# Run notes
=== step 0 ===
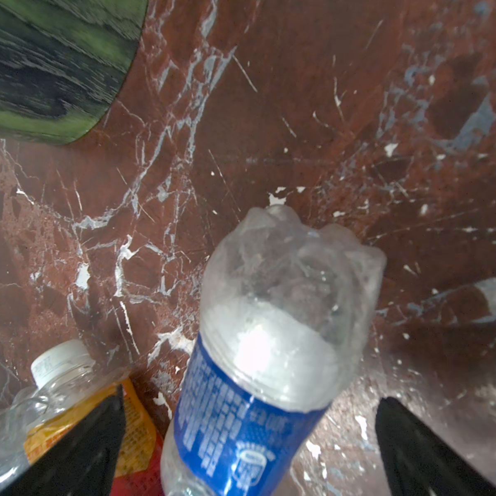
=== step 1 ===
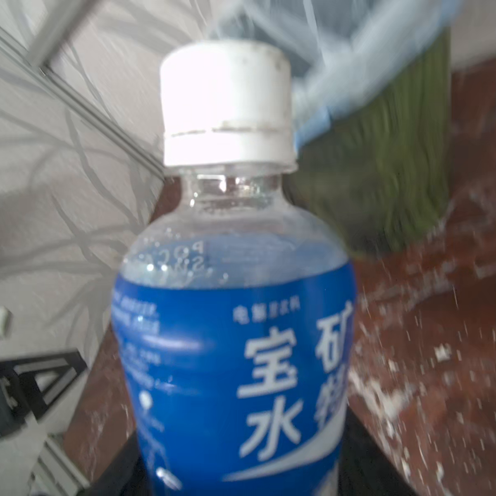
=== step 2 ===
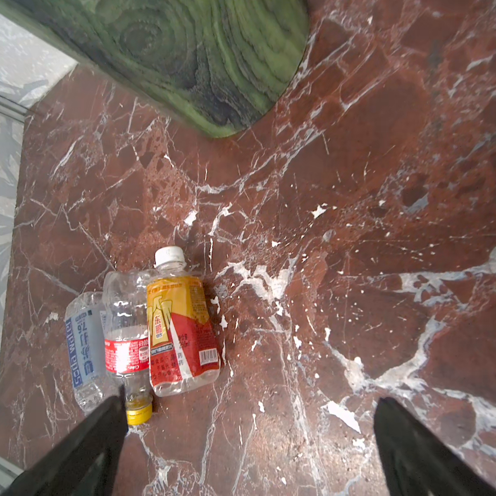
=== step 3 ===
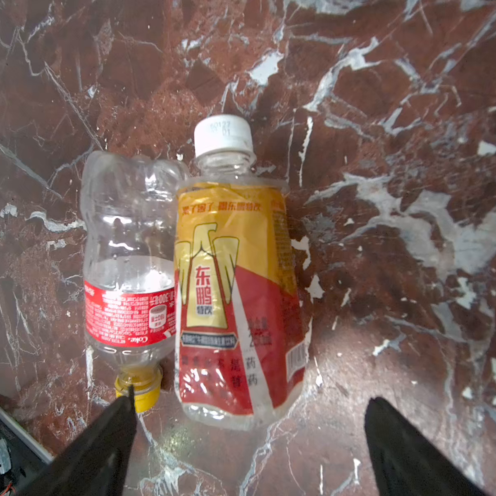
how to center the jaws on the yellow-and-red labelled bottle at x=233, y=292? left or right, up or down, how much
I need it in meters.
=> The offset is 0.004 m to the left and 0.022 m up.
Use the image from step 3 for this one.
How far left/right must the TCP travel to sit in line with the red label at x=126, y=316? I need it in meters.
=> 0.064 m to the left or so.
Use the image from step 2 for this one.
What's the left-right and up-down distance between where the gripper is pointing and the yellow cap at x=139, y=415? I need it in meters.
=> Adjust 0.115 m to the left and 0.204 m down.
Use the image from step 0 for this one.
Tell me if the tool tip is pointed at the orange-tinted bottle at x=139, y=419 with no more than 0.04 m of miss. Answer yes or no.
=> no
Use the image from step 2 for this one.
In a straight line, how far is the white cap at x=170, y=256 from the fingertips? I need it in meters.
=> It measures 0.220 m.
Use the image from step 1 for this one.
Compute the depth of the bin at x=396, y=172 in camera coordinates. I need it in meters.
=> 0.246 m from the camera.
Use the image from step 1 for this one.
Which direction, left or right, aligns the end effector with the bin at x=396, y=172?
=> It's right for the bin at x=396, y=172.
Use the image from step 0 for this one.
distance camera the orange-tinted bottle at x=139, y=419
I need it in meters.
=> Close to 0.167 m.
